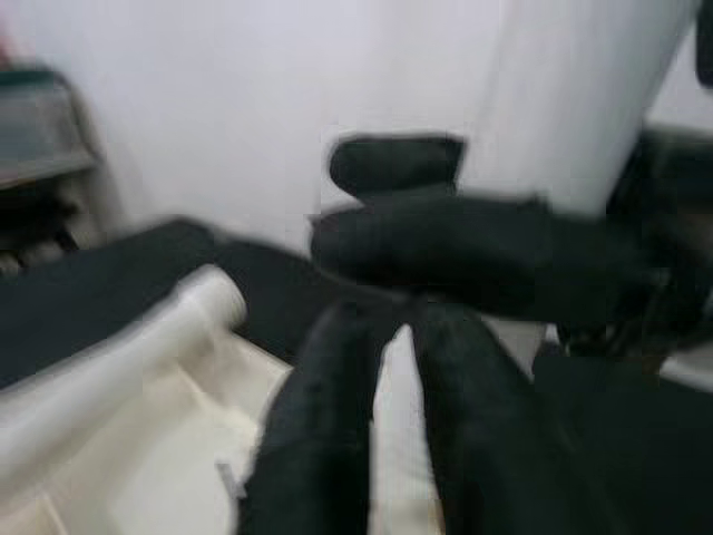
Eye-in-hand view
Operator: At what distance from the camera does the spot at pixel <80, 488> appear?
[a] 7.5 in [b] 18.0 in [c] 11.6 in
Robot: [c] 11.6 in
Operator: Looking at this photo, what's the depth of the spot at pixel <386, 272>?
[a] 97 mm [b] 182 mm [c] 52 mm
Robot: [a] 97 mm
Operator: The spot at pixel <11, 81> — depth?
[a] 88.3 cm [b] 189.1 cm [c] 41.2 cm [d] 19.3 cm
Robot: [a] 88.3 cm
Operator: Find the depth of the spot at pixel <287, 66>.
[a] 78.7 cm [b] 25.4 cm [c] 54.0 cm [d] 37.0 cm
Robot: [c] 54.0 cm
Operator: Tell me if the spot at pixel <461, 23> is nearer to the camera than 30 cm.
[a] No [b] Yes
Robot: [a] No
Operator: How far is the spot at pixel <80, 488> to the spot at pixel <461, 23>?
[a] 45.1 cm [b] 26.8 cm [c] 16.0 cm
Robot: [a] 45.1 cm
